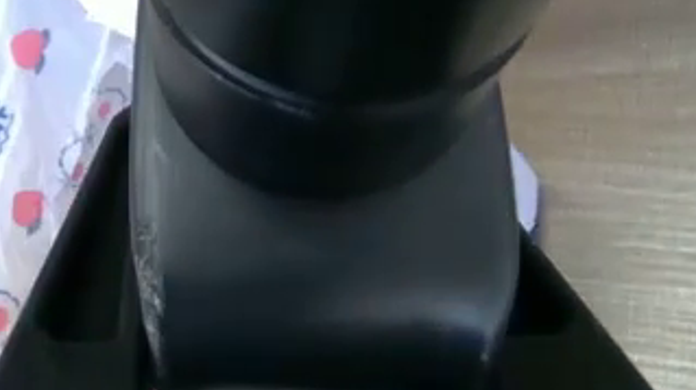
<question>Estimate the distance between the camera and the spot at pixel (448, 312).
A. 74 mm
B. 155 mm
C. 35 mm</question>
<answer>A. 74 mm</answer>
<question>Estimate the distance between the camera and the spot at pixel (208, 29).
A. 52 mm
B. 32 mm
C. 85 mm</question>
<answer>A. 52 mm</answer>
<question>Estimate the distance between the camera and the spot at pixel (594, 271).
A. 329 mm
B. 833 mm
C. 523 mm</question>
<answer>A. 329 mm</answer>
<question>Estimate the distance between the camera and the spot at pixel (3, 27).
A. 624 mm
B. 408 mm</question>
<answer>B. 408 mm</answer>
<question>Estimate the distance between the camera and the spot at pixel (553, 208).
A. 174 mm
B. 347 mm
C. 87 mm
D. 692 mm</question>
<answer>B. 347 mm</answer>
